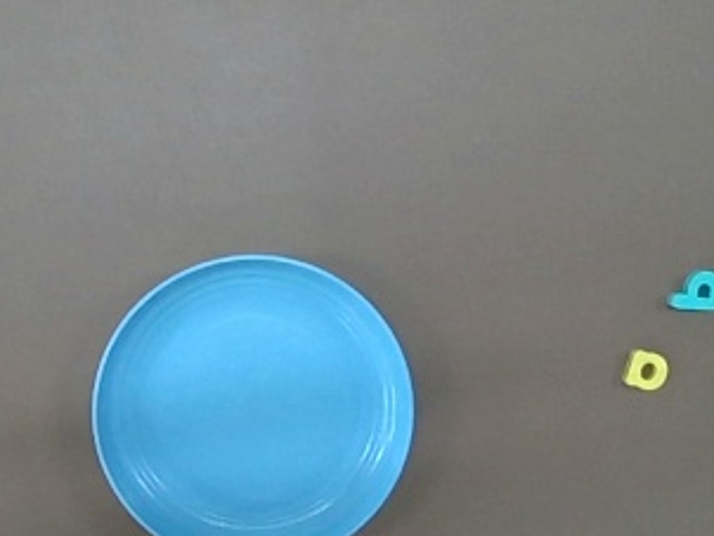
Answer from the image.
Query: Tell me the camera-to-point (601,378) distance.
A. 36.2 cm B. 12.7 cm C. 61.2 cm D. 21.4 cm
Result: C. 61.2 cm
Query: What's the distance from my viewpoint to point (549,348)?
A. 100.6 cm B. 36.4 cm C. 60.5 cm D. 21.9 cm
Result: C. 60.5 cm
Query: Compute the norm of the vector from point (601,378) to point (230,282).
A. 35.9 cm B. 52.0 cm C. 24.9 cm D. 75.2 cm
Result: C. 24.9 cm
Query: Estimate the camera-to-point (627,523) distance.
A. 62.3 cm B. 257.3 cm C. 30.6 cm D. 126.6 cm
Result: A. 62.3 cm
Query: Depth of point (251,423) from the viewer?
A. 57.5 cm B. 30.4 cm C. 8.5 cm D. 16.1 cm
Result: A. 57.5 cm
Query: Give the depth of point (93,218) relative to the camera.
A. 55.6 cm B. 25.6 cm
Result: A. 55.6 cm
